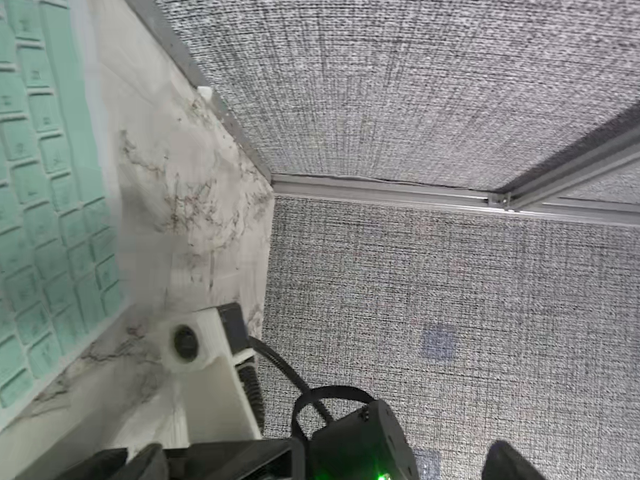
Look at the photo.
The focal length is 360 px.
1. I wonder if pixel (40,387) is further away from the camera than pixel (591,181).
Nope.
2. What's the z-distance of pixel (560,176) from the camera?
53.8 centimeters.
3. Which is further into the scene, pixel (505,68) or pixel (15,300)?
Pixel (505,68).
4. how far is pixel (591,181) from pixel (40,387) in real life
60.3 centimeters.
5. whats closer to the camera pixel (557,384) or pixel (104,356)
Pixel (104,356).
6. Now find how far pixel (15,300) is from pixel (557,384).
83.4 centimeters.
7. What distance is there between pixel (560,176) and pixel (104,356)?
60.1 centimeters.
